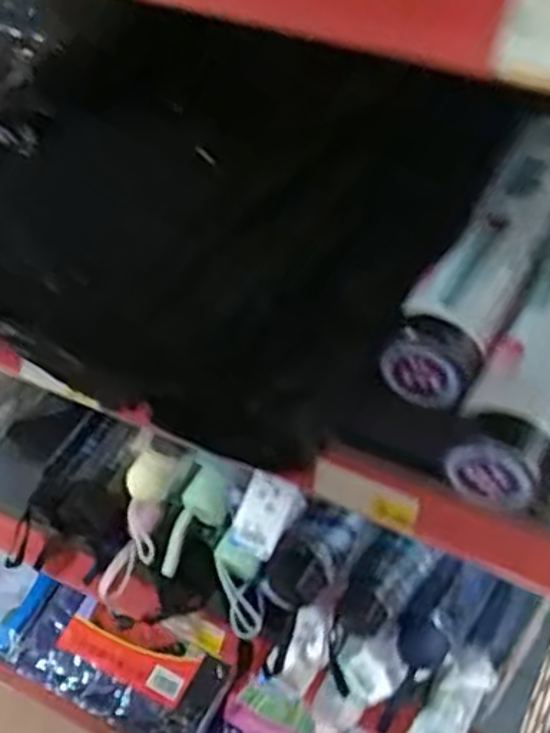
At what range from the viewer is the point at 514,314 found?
0.488m

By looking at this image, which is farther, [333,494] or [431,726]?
[431,726]

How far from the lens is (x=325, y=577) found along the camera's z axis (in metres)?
0.690

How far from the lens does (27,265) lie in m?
0.441

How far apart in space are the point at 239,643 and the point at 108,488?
0.570ft

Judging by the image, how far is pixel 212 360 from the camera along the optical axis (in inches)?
16.71

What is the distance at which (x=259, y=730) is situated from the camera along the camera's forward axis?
102.2 cm

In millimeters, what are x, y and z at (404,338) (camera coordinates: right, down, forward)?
(65, -12, 477)

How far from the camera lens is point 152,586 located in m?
0.773

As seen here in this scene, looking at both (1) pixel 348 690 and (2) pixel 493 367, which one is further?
(1) pixel 348 690

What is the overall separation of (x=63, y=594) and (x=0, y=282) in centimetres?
76.6

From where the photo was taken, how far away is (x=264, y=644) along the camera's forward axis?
2.417 ft

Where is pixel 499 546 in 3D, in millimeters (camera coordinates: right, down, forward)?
(115, 95, 472)

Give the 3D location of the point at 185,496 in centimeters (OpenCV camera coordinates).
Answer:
(-7.2, 10.6, 71.3)

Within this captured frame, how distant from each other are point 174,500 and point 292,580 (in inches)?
4.68

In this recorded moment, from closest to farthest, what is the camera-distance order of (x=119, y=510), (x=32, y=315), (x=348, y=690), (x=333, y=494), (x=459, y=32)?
1. (x=459, y=32)
2. (x=32, y=315)
3. (x=333, y=494)
4. (x=348, y=690)
5. (x=119, y=510)

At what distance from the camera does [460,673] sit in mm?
682

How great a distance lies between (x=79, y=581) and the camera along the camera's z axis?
0.802 m

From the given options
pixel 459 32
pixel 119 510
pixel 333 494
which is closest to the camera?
pixel 459 32

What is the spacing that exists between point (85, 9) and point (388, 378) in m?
0.341

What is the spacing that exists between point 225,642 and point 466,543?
34.0 cm

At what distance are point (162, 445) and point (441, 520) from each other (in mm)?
307

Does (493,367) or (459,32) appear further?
(493,367)
